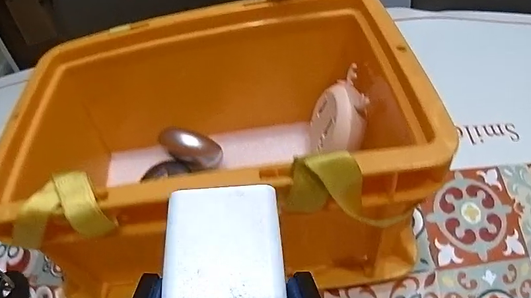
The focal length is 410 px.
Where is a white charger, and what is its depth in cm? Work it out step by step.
Location: (224, 268)
Endpoints: (161, 295), (284, 286)
Size in pixels = √((284 - 161)² + (295 - 286)²) = 123 px
True size ≈ 3.4 cm
Distance = focal length × true size / size in pixels = 410 × 3.4 / 123 = 11.3 cm
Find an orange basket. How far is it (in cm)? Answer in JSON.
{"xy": [253, 62], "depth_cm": 34.4}
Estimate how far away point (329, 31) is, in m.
0.32
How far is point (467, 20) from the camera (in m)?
0.48
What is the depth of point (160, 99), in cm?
37.5
